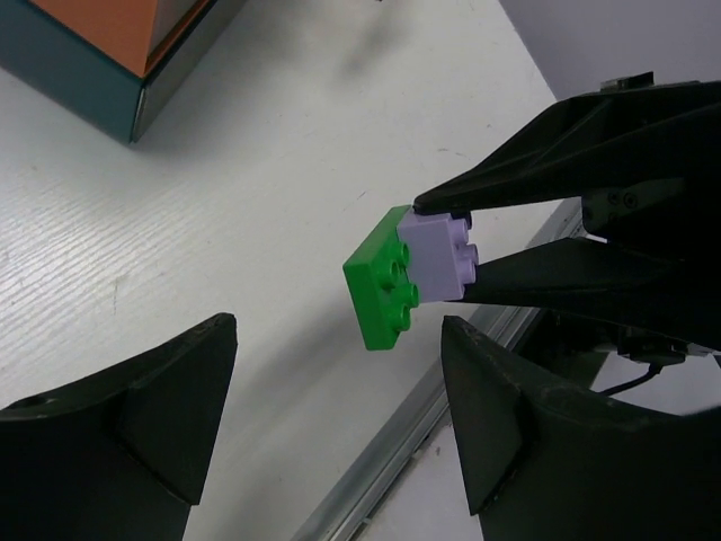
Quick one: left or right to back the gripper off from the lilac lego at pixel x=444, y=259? left
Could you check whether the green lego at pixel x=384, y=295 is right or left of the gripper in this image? right
